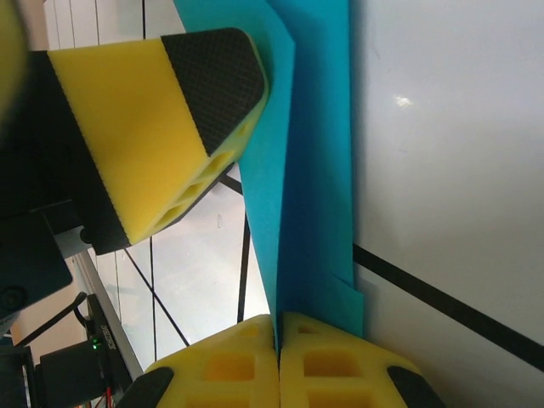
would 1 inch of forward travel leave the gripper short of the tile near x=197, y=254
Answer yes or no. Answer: yes
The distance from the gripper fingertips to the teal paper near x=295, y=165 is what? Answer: 46 millimetres
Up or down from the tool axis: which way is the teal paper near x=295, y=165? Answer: up
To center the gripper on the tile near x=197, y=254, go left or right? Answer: left
